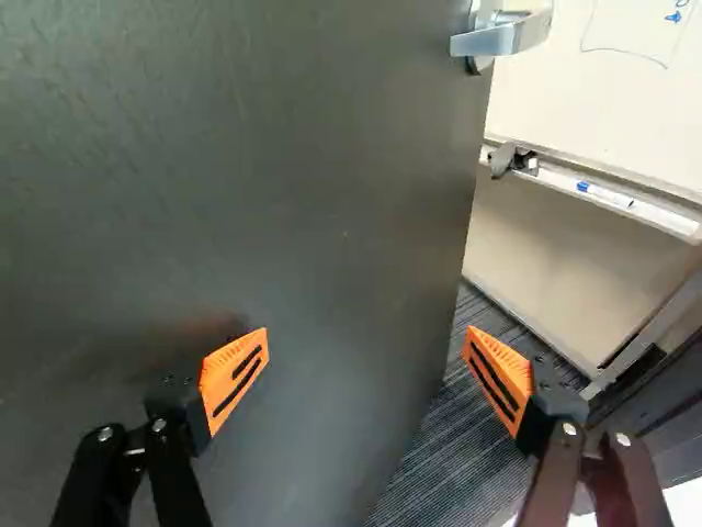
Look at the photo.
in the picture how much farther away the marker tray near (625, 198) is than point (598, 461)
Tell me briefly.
Just about 18.3 inches.
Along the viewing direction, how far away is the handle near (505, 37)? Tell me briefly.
Looks like 8.1 inches.
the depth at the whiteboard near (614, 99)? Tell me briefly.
20.8 inches, roughly.
